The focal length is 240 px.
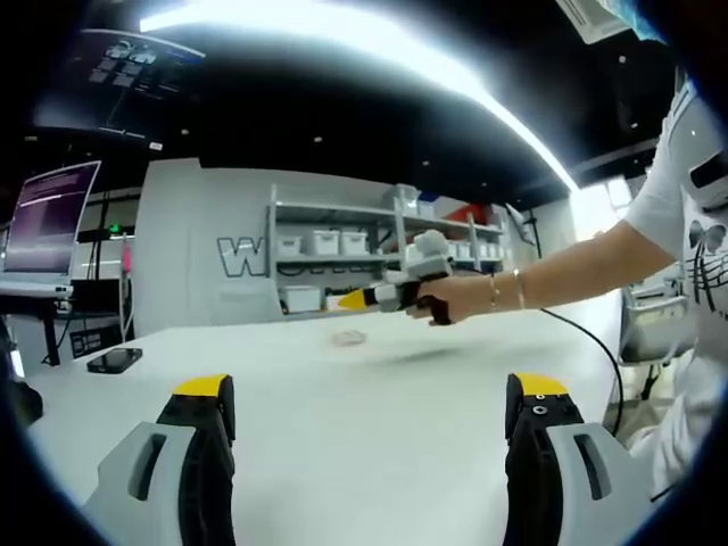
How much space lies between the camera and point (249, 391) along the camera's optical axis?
23.4 centimetres

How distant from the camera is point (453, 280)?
1.127 ft

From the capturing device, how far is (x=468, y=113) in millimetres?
2153

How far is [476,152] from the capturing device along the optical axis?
2.934 metres

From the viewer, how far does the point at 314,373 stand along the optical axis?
311mm

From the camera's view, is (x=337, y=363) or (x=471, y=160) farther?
(x=471, y=160)

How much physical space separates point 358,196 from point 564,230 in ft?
14.391

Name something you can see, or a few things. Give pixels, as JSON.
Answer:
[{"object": "monitor", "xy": [46, 216]}, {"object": "dark phone", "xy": [113, 358]}, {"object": "cable", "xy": [593, 333]}]

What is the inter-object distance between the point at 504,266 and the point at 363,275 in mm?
3030

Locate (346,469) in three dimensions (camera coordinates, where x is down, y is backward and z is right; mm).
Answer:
(118, -110, -13)

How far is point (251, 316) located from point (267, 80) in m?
1.966

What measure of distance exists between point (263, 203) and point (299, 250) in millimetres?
875

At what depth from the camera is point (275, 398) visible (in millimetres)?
221

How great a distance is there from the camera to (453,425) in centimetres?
14.8

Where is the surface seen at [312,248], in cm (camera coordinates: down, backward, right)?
(-25.6, -241.2, -56.2)

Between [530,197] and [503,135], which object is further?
[530,197]

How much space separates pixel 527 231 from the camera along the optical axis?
6.272ft

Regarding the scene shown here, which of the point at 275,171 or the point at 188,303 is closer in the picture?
the point at 188,303
